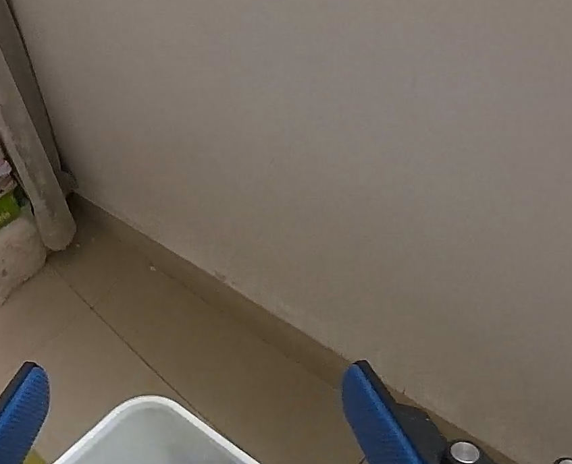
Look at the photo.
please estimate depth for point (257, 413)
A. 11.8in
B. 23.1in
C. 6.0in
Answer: B
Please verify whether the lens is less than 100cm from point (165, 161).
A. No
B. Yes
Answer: B
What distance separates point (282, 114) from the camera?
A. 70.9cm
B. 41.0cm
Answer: B
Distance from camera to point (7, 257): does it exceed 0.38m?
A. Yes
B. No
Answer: A
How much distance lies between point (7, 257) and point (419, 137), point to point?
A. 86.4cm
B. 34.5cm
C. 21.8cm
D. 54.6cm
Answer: A
